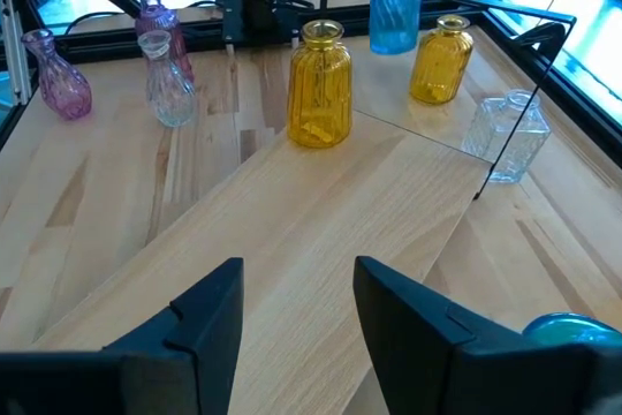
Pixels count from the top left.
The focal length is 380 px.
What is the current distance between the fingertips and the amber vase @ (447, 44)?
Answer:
~444 mm
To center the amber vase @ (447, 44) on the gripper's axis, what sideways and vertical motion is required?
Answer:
right by 203 mm; up by 82 mm
